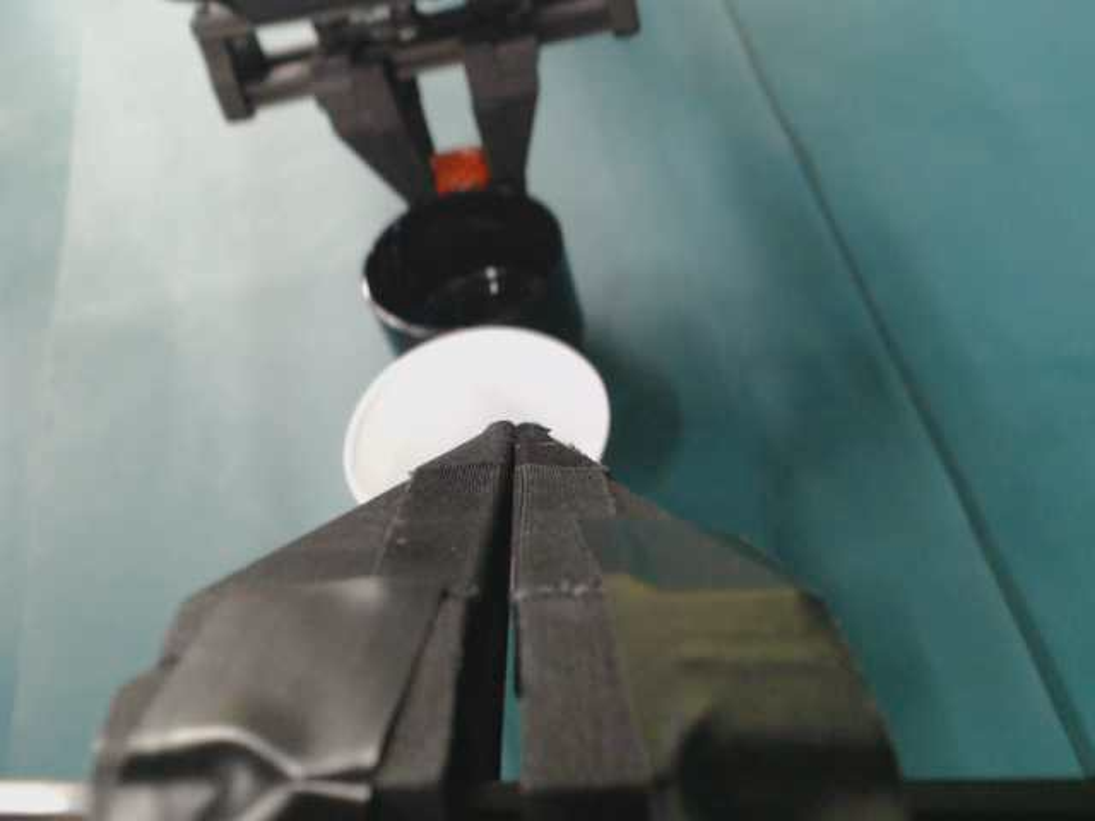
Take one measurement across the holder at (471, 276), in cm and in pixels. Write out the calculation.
Actual size ≈ 7.3 cm
Opposite edges: (367, 257), (567, 267)
Size in the image = √((567 - 367)² + (267 - 257)²) = 200 px
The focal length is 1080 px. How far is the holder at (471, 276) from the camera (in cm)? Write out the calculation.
Depth = focal length · actual size / size in the image = 1080 · 7.3 / 200 = 39.4 cm
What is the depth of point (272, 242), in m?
0.48
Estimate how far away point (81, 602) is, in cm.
39.0
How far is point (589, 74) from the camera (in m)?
0.52
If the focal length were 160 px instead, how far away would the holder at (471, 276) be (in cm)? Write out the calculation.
Depth = focal length · actual size / size in the image = 160 · 7.3 / 200 = 5.8 cm
